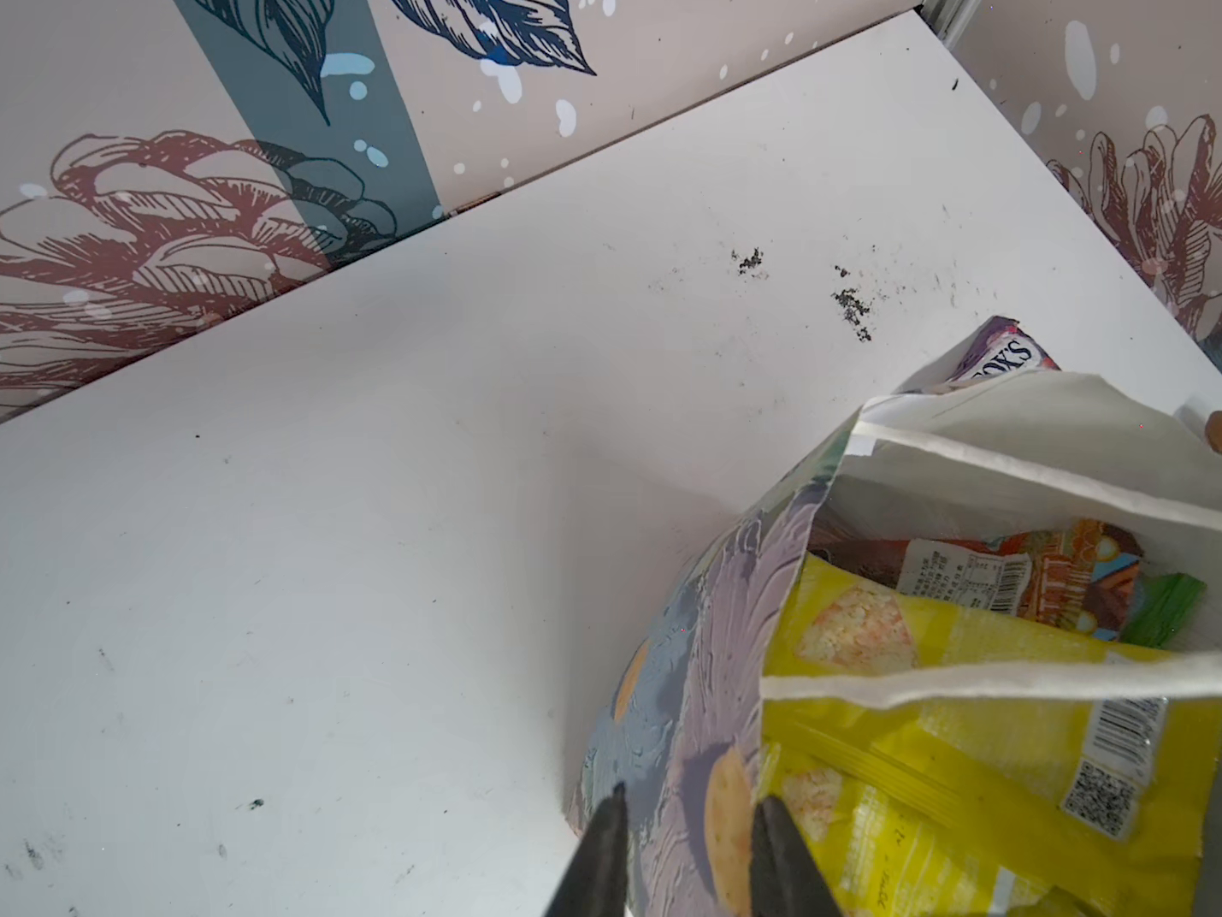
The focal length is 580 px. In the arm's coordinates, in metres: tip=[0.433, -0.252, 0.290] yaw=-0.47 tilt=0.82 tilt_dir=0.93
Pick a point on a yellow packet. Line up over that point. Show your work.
Yellow packet: pixel (1065, 793)
Where the gripper would land: (600, 741)
Gap right in the picture ≈ 0.123 m
Gap up in the picture ≈ -0.004 m
Picture right, in the arm's axes = (cos(yaw), sin(yaw)) = (cos(-0.47), sin(-0.47)) = (0.892, -0.453)
Picture up, in the arm's axes = (-sin(yaw), cos(yaw)) = (0.453, 0.892)
Move = gap right · picture right + gap up · picture up = 0.123 · (0.892, -0.453) + (-0.004) · (0.453, 0.892) = (0.108, -0.059) m
Target = tip + move = (0.433, -0.252) + (0.108, -0.059) = (0.541, -0.311) m
Distance to move = √(0.108² + (-0.059)²) = 0.123 m
Lined up before moving (within 0.02 m)? 0.123 ≥ 0.02, so no
